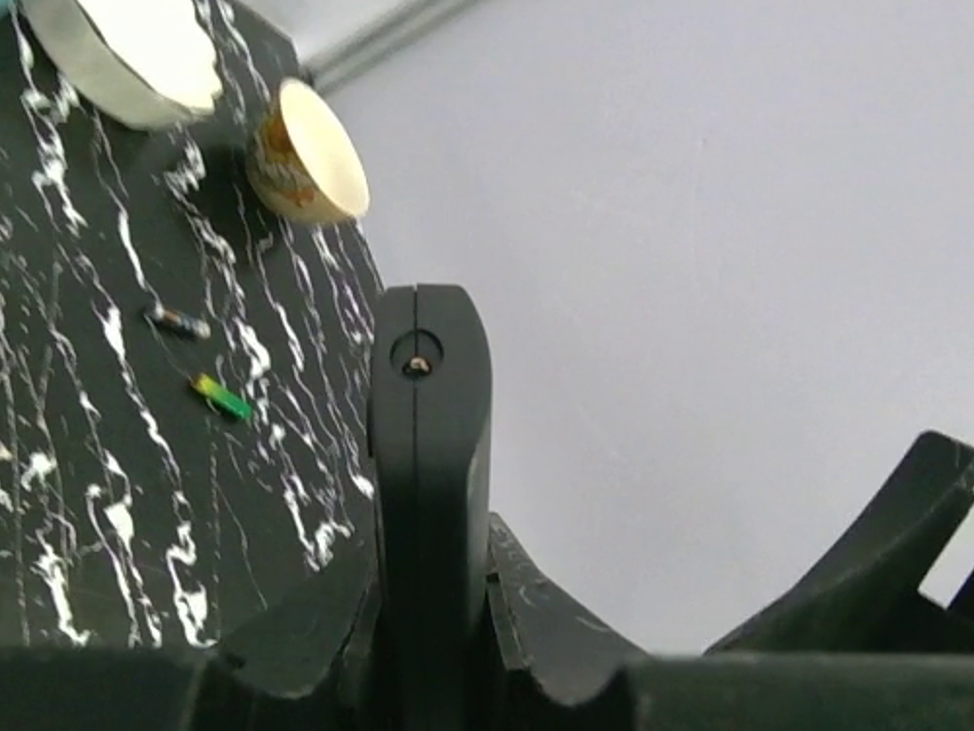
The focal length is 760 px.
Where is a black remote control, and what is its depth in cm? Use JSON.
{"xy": [427, 515], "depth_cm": 7.8}
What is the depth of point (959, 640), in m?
0.241
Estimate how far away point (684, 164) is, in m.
0.737
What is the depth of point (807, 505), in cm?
72.2
